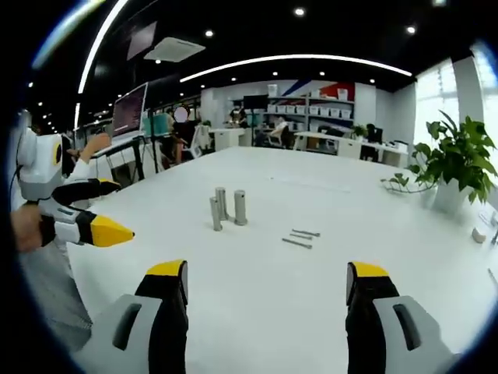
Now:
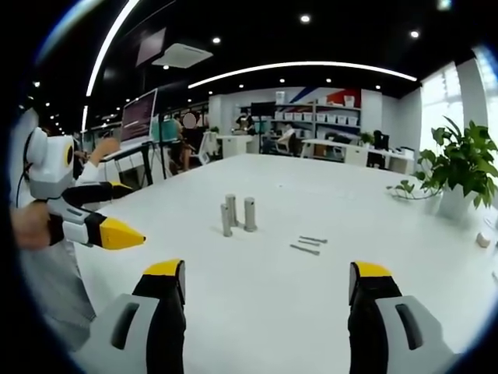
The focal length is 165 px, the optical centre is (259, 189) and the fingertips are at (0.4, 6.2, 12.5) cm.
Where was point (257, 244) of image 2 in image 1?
[249, 238]
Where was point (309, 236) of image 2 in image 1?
[301, 229]
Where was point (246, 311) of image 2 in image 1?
[237, 308]
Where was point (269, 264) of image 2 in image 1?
[260, 259]
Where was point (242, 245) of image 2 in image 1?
[233, 239]
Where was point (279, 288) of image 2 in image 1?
[271, 284]
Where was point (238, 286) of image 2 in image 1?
[229, 282]
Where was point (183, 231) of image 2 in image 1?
[173, 226]
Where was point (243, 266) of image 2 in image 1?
[234, 261]
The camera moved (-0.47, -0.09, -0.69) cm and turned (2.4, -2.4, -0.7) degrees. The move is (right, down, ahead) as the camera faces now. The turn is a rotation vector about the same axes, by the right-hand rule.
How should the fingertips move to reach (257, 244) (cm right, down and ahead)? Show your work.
Same point in image 1: (249, 238)
Lens distortion: small
With the camera's turn undone = (249, 238) rotated by (-2.4, 2.4, 0.7) degrees = (255, 245)
Shift in x = 255 - 257 = -2 px, too small to triangulate
Estimated depth ≈ 27.6 cm
Right of the camera ≈ -0.3 cm
Down from the camera ≈ 9.5 cm
From the fingertips = (right, down, depth) - fingertips = (-0.3, 9.5, 27.6) - (0.4, 6.2, 12.5) = (-0.7, 3.3, 15.1) cm
Between the fingers? no
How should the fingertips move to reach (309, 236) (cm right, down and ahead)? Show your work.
Same point in image 1: (301, 229)
Lens distortion: small
With the camera's turn undone = (301, 229) rotated by (-2.4, 2.4, 0.7) degrees = (308, 237)
Shift in x = 308 - 309 = -1 px, too small to triangulate
Estimated depth ≈ 29.4 cm
Right of the camera ≈ 9.3 cm
Down from the camera ≈ 8.8 cm
From the fingertips = (right, down, depth) - fingertips = (9.3, 8.8, 29.4) - (0.4, 6.2, 12.5) = (8.9, 2.6, 16.9) cm
Between the fingers? no
